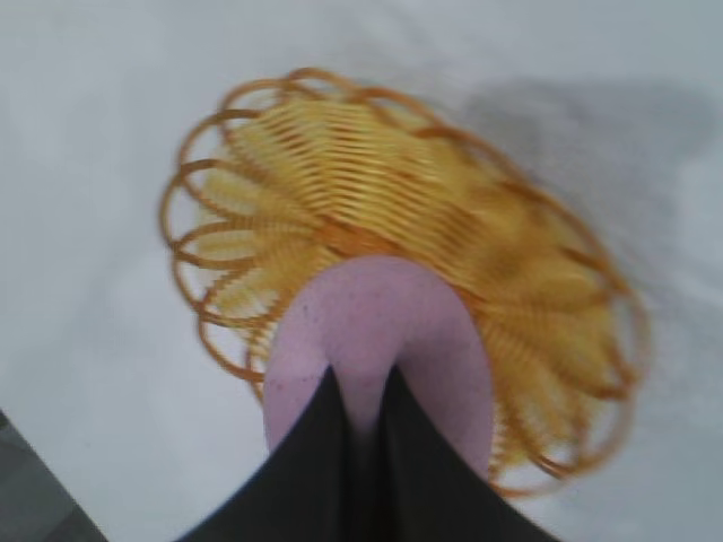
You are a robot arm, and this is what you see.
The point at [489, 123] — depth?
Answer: Estimated at 209 mm.
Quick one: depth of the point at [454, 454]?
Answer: It's roughly 89 mm from the lens.
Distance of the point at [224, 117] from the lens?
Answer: That's 206 mm.
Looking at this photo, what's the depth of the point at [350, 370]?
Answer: Roughly 111 mm from the viewpoint.
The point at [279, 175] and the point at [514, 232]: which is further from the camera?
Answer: The point at [279, 175] sits farther back.
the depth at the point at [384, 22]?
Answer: Its depth is about 218 mm.
